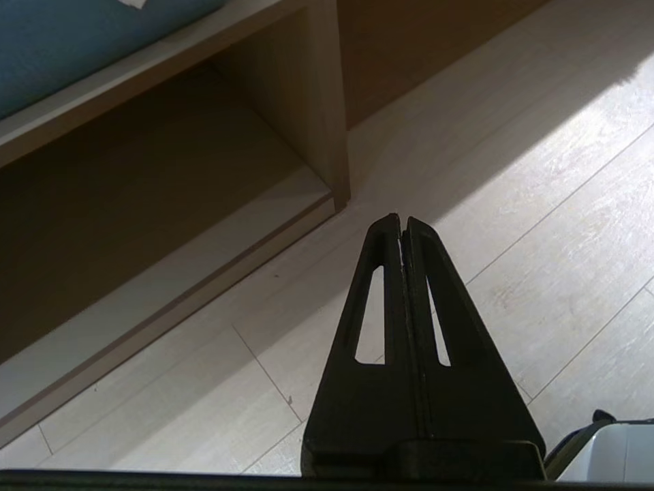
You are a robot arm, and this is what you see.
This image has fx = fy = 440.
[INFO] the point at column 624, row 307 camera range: 0.692 m
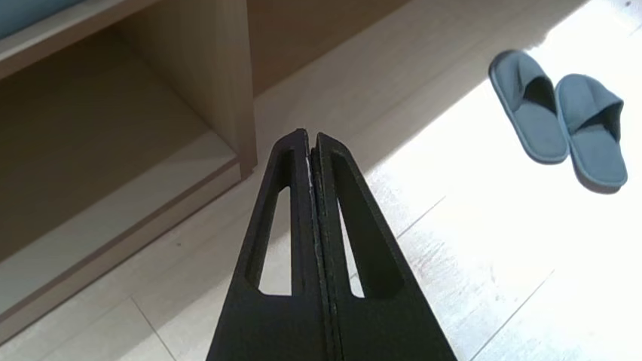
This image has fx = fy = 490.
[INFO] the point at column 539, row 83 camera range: 0.955 m
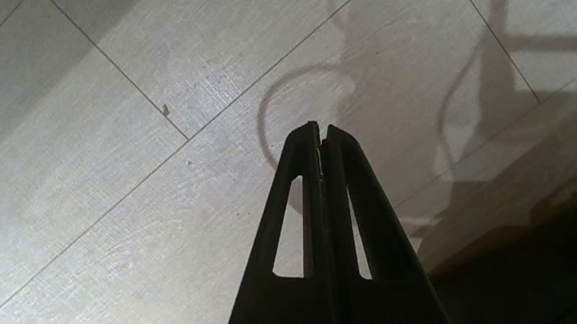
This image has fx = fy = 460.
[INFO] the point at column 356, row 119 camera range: 0.455 m
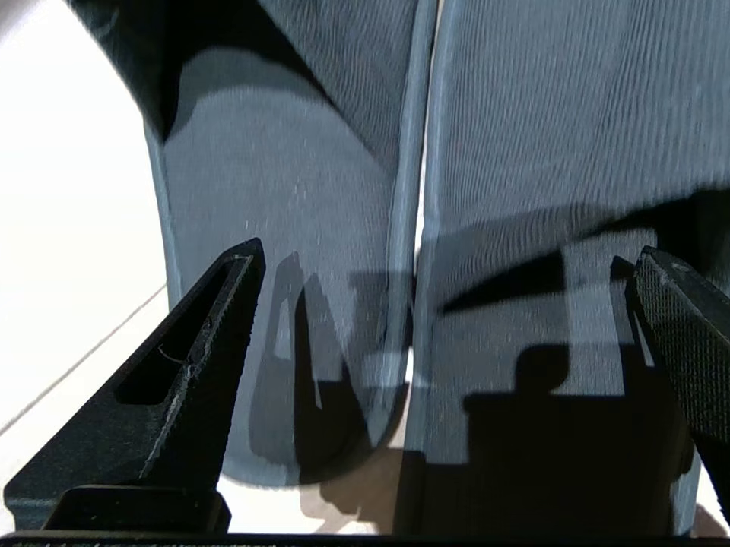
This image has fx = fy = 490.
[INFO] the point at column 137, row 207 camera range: 0.178 m
